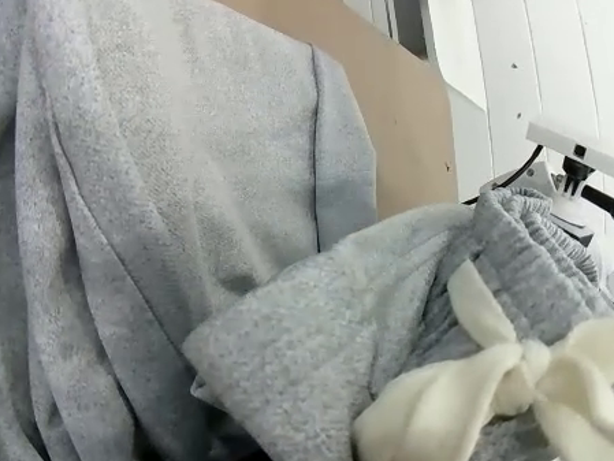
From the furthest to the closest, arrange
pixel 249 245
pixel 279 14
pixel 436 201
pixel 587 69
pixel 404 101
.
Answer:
pixel 587 69 > pixel 436 201 > pixel 404 101 > pixel 279 14 > pixel 249 245

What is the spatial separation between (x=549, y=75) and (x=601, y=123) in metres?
0.247

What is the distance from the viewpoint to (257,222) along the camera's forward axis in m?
0.257

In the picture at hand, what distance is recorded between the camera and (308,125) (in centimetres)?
31.0

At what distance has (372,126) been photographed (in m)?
0.418

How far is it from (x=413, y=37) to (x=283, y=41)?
55.9cm

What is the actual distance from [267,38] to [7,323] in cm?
20.6

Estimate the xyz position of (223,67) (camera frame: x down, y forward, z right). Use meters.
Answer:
(-0.082, 0.239, -0.043)

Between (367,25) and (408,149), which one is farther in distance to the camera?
(408,149)

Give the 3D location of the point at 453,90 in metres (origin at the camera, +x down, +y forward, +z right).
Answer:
(-0.260, 0.871, 0.273)

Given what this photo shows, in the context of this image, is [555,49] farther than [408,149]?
Yes

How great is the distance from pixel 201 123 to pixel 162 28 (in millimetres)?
48

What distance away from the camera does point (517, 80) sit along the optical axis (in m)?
1.558

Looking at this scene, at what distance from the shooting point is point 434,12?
0.736 metres

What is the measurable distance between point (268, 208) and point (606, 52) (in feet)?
5.463

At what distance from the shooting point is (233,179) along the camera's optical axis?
9.46 inches

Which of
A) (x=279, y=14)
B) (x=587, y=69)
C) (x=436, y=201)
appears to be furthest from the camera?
(x=587, y=69)

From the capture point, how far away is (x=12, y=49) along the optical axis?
0.428 ft

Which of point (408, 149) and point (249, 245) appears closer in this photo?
point (249, 245)

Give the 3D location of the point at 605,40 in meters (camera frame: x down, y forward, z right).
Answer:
(-0.651, 1.404, 1.031)

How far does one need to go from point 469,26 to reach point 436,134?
0.633 m

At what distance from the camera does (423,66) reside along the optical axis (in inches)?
23.56

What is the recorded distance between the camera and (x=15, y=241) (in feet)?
0.455
